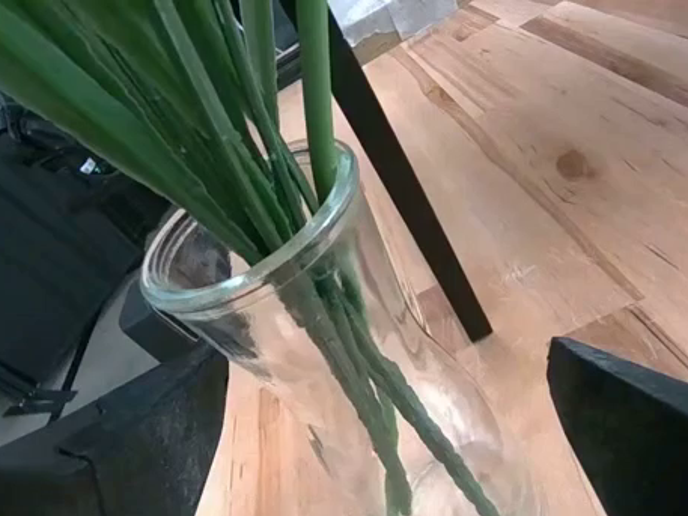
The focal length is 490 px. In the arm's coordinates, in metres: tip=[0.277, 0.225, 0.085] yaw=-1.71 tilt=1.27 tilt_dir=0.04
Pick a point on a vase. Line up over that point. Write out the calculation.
Vase: pixel (306, 318)
Going straight down, the gripper lands at: (398, 354)
Offset right in the picture ≈ -0.010 m
Offset up in the picture ≈ -0.002 m
Picture right, in the arm's axes = (cos(yaw), sin(yaw)) = (cos(-1.71), sin(-1.71)) = (-0.139, -0.990)
Picture up, in the arm's axes = (-sin(yaw), cos(yaw)) = (0.990, -0.139)
Move = offset right × picture right + offset up × picture up = -0.010 × (-0.139, -0.990) + (-0.002) × (0.990, -0.139) = (-0.001, 0.010) m
Target = tip + move = (0.277, 0.225) + (-0.001, 0.010) = (0.276, 0.235) m
Distance to move = √((-0.001)² + 0.010²) = 0.010 m
Already lined up (within 0.02 m)? 0.010 < 0.02, so yes
